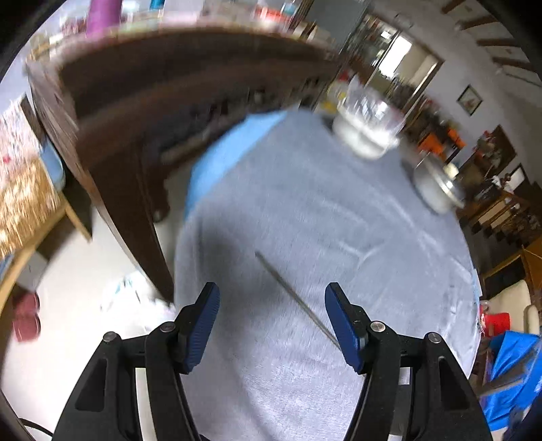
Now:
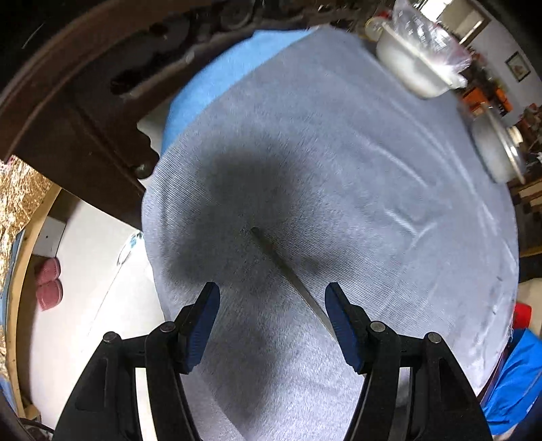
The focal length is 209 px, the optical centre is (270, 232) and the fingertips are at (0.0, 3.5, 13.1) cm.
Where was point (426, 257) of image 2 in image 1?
[373, 272]
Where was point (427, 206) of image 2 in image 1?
[369, 238]
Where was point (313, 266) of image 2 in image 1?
[294, 278]
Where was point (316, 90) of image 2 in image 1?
[290, 163]
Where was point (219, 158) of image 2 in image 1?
[233, 210]
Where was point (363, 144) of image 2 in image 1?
[321, 200]
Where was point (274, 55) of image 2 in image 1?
[261, 137]
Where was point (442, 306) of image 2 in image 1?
[395, 305]
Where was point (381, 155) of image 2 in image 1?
[333, 207]
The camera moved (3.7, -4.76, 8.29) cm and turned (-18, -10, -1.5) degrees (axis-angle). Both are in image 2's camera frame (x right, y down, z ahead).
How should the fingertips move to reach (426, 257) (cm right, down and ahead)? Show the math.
In image 1: (373, 272)
Lens distortion: noticeable, but triangulation still works here
Without the rotation = (373, 272) rotated by (18, 10, 1.5) degrees = (421, 210)
Parallax in y = 210 - 257 = -47 px
Pixels from centre = 210 - 232 = -22 px
Depth = (focal length · move down - pixels from centre · move ahead) / parallax = (209 · (-4.76) - (-22) · 8.29) / (-47) = (-994.84 - (-182.38)) / (-47) = -812.46 / (-47) = 17.3 cm
Right of the camera ≈ 16.4 cm
Down from the camera ≈ 2.6 cm
From the fingertips = (right, down, depth) - fingertips = (16.4, 2.6, 17.3) - (0.0, 3.5, 13.1) = (16.4, -0.9, 4.2) cm
Between the fingers? no
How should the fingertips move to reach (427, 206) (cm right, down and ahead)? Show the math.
In image 1: (369, 238)
Lens distortion: too large to triangulate
Depth by eye ≈ 18.1 cm
Right of the camera ≈ 17.3 cm
Down from the camera ≈ -3.0 cm
From the fingertips = (right, down, depth) - fingertips = (17.3, -3.0, 18.1) - (0.0, 3.5, 13.1) = (17.3, -6.5, 5.0) cm
Between the fingers? no
